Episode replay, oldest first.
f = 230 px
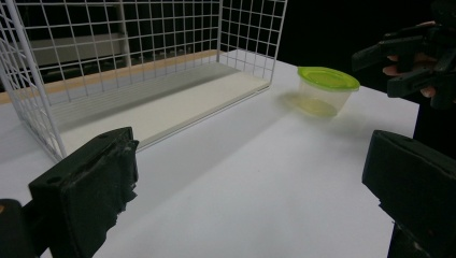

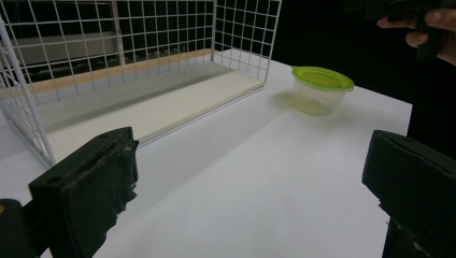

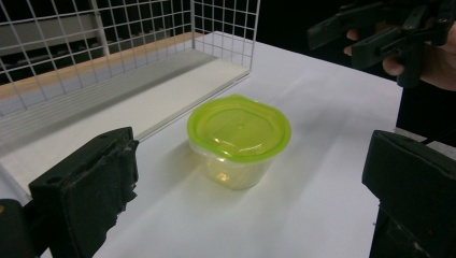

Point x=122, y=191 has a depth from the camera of 8 cm.
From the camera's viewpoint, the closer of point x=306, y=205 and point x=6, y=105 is point x=306, y=205.
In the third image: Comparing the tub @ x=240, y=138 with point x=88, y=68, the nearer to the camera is the tub @ x=240, y=138.
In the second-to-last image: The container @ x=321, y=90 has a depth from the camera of 37 cm.
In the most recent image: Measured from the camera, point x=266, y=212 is 23 cm away.
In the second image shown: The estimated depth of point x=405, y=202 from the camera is 7 cm.
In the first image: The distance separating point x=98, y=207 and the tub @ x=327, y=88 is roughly 37 cm.
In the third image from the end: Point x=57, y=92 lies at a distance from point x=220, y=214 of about 34 cm.
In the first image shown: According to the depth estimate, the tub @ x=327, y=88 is 37 cm from the camera.
